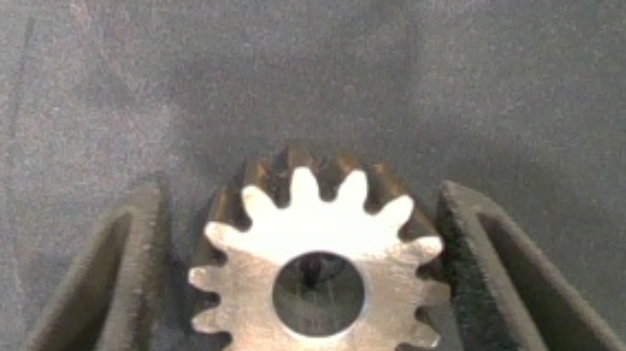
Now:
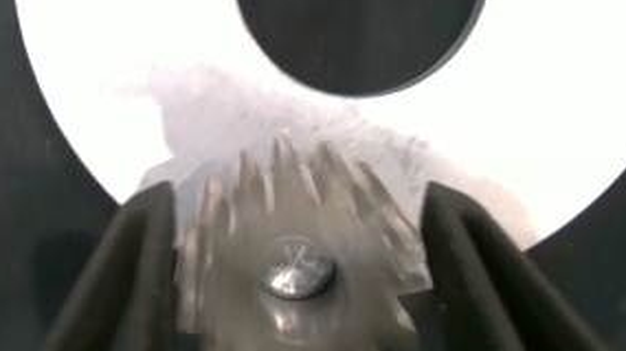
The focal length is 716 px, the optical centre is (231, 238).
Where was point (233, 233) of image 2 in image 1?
moved
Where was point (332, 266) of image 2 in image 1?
moved
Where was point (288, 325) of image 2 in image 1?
moved
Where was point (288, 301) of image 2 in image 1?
moved
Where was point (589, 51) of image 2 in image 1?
out of view
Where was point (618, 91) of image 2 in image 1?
out of view
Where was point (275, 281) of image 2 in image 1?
moved
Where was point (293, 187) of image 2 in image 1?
moved
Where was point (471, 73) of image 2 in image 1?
out of view
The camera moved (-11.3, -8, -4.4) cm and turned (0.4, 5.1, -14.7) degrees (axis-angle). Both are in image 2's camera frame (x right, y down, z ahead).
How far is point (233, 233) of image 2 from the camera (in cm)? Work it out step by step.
Same point in image 1: it moved, so can't triangulate
Depth by eye ~ 11.0 cm
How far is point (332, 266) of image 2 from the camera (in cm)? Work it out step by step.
Same point in image 1: it moved, so can't triangulate
Depth by eye ~ 11.7 cm
